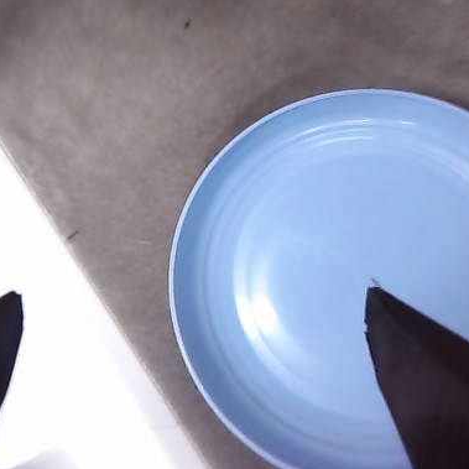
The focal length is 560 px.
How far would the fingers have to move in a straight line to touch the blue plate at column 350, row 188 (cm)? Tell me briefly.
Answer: My estimate: 20.3 centimetres.
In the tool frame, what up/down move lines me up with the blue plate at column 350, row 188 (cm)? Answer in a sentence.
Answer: Go 4.6 centimetres down.
